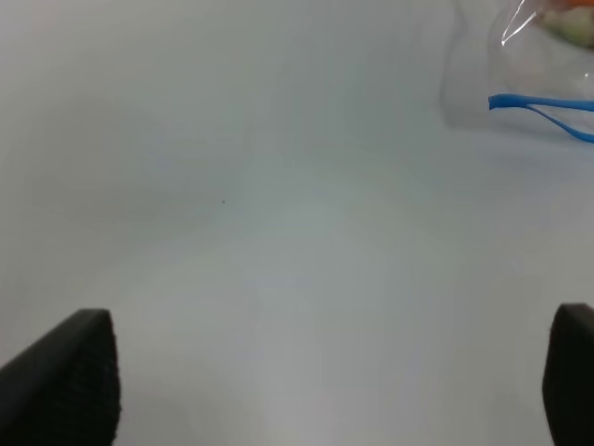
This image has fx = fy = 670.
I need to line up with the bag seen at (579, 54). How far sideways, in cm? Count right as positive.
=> +19.1
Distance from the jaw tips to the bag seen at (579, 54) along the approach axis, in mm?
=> 393
